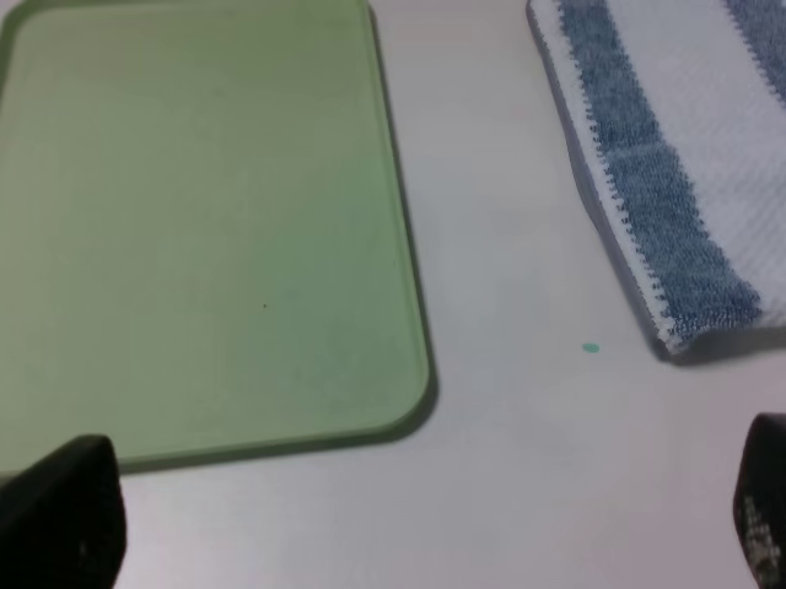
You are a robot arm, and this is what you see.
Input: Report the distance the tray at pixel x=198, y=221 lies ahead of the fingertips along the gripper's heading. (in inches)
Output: About 12.8 inches
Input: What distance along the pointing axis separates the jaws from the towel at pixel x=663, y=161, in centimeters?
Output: About 33.3 centimeters
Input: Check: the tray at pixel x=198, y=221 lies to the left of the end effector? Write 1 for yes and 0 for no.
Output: 1
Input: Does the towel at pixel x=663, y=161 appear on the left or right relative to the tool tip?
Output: Right
